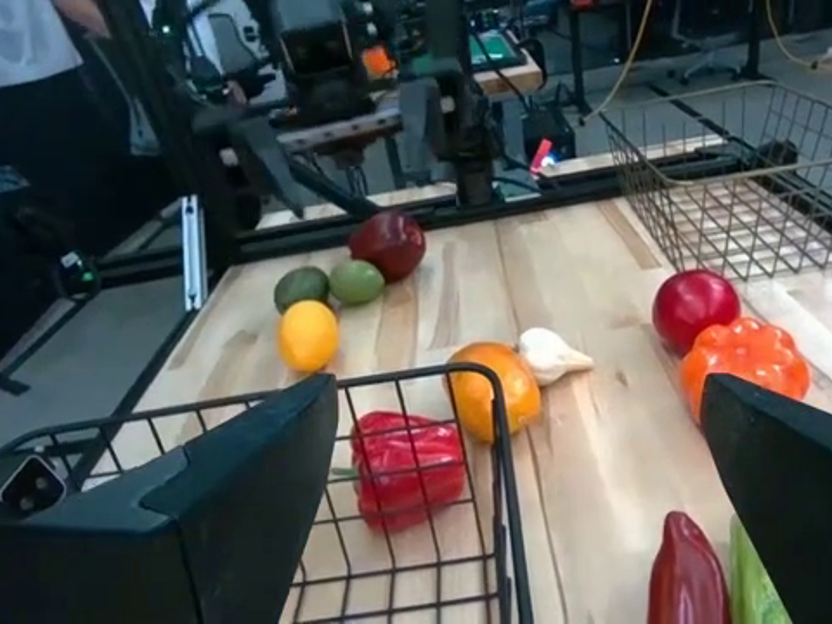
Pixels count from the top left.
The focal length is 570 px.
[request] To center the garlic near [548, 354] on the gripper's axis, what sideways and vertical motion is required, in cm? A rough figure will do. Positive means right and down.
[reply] (+4, +14)
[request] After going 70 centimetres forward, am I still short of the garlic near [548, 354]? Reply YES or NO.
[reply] NO
